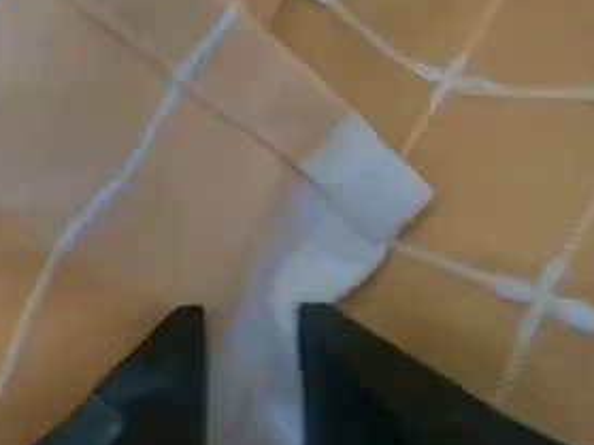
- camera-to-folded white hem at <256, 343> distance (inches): 4
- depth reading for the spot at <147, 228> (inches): 4
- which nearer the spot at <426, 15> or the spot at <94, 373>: spot at <94, 373>
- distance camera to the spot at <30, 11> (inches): 4
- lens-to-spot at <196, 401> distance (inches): 3
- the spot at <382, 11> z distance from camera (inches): 5
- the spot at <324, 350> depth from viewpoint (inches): 4
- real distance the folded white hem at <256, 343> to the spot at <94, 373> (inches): 1
